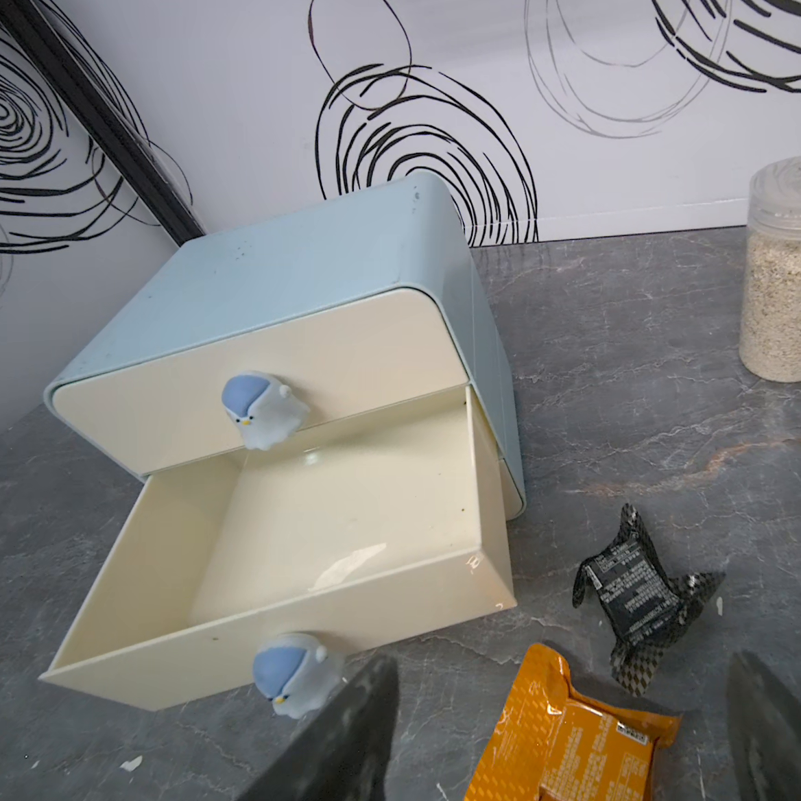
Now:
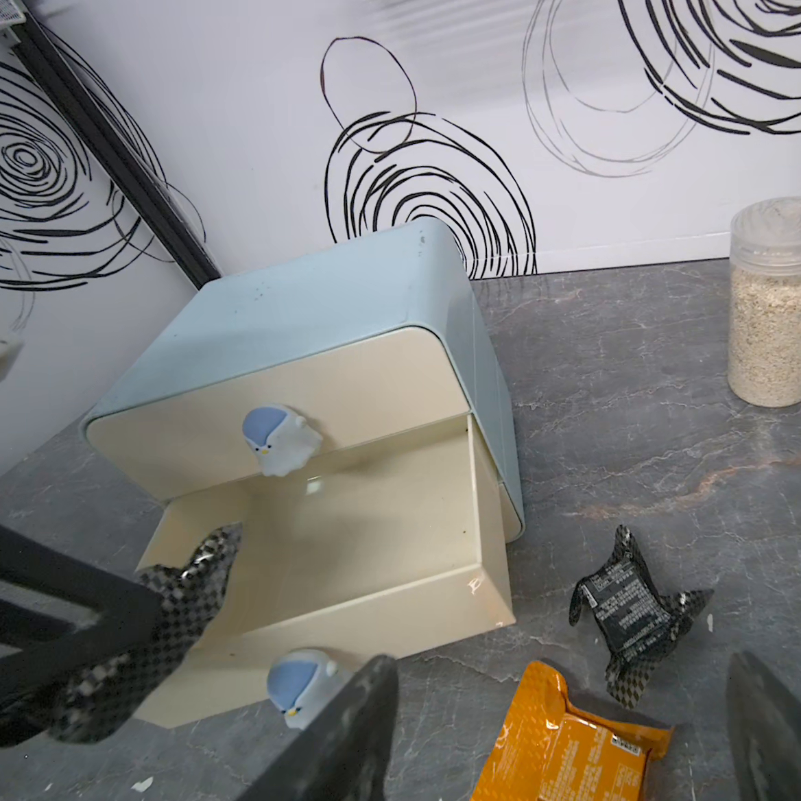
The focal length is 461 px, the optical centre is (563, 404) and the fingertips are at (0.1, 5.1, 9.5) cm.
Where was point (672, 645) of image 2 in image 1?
[681, 630]
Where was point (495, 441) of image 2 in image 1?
[495, 414]
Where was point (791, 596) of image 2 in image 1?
out of view
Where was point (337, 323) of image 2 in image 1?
[324, 283]
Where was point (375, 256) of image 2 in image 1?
[365, 211]
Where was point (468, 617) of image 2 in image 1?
[467, 600]
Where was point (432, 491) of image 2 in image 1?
[428, 466]
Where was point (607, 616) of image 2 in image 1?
[613, 599]
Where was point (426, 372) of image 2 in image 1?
[421, 337]
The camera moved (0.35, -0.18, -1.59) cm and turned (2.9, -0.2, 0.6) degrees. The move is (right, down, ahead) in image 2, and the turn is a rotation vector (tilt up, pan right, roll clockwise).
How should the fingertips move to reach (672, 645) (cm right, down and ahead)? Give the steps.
In image 1: (681, 630)
Lens distortion: small
With the camera's turn undone = (681, 630) rotated by (-2.9, 0.2, -0.6) degrees = (688, 659)
Parallax in x = 688 − 672 = 16 px
Pixels from centre = 688 − 563 = 125 px
Depth = (focal length × move right − pixels from centre × move ahead) / parallax = (461 × 0.35 − 125 × (-1.59)) / 16 = (161.35 − (-198.75)) / 16 = 360.1 / 16 = 22.5 cm
Right of the camera ≈ 5.3 cm
Down from the camera ≈ 11.0 cm
Offset = (right, down, depth) − fingertips = (5.3, 11.0, 22.5) − (0.1, 5.1, 9.5) = (5.2, 5.9, 13.0) cm
If I closed now, would that point be between the fingertips? no
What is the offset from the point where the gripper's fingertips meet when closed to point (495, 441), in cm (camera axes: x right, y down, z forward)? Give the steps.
In image 1: (495, 414)
Lens distortion: small
With the camera's turn undone = (495, 414) rotated by (-2.9, 0.2, -0.6) degrees = (497, 438)
Parallax in y = 438 − 441 = -3 px, too small to triangulate
Depth by eye ≈ 27.6 cm
Right of the camera = (x − centre x) × depth / focal length = (495 − 563) × 27.6 / 461 = -4.1 cm
Down from the camera = (y − centre y) × depth / focal length = (441 − 404) × 27.6 / 461 = 2.2 cm
Offset = (right, down, depth) − fingertips = (-4.1, 2.2, 27.6) − (0.1, 5.1, 9.5) = (-4.2, -2.9, 18.1) cm
If I closed now, would that point be between the fingertips? no
